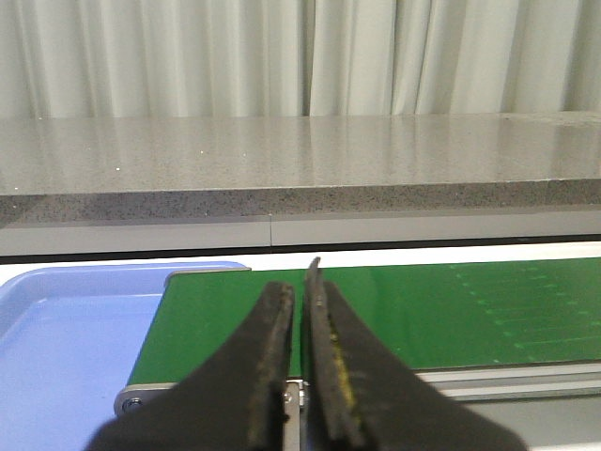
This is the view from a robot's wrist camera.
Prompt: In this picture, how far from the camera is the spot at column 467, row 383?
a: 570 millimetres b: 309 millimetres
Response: b: 309 millimetres

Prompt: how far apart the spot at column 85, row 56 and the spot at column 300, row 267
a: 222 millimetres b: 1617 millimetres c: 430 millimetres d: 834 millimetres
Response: d: 834 millimetres

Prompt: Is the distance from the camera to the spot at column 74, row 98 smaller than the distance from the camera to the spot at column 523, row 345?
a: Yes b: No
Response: b: No

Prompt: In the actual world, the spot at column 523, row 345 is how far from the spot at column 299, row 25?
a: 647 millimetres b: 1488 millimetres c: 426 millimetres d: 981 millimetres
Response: d: 981 millimetres

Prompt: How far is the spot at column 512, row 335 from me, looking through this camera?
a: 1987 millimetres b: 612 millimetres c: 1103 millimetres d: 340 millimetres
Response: d: 340 millimetres

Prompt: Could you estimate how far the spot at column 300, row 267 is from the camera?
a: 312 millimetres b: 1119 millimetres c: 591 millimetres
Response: c: 591 millimetres

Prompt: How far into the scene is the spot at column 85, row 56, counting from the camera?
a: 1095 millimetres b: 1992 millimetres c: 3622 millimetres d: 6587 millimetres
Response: a: 1095 millimetres

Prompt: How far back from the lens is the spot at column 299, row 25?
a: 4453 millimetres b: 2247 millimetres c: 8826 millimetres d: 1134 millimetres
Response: d: 1134 millimetres

